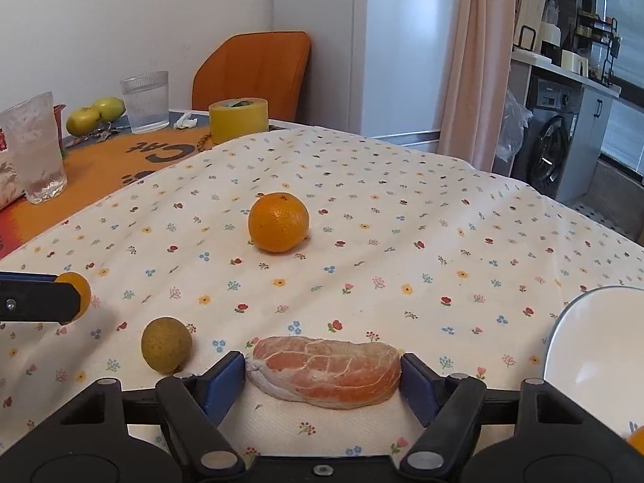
Ranking the objects by how close they appear to the image's bottom edge, closest first, does the whole orange @ (277, 220) rank above the tape roll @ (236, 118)? -> yes
Would the tape roll lead if the whole orange @ (277, 220) and the tape roll got reeled in toward the camera together? -> no
Rotating the image by a half turn, which half holds the small brownish-green round fruit @ (165, 341), left or right? -> right
